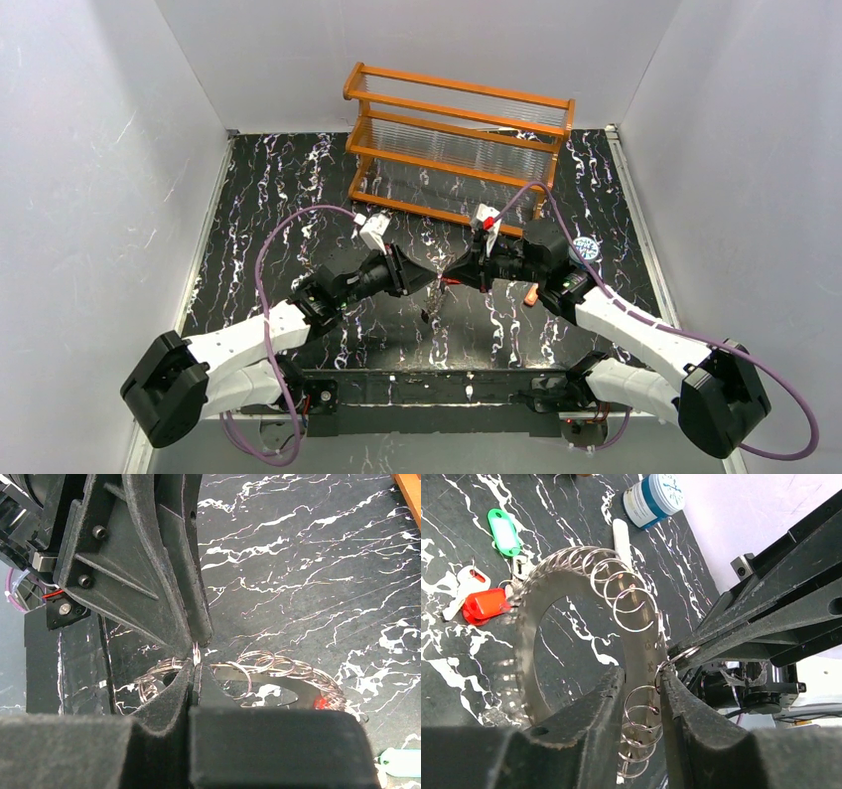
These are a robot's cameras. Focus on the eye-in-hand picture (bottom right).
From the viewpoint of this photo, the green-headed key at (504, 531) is 292 mm away.
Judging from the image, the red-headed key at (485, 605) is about 38 mm long.
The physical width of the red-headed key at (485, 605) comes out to 24 mm.
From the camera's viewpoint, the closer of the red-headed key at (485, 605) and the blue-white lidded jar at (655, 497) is the red-headed key.
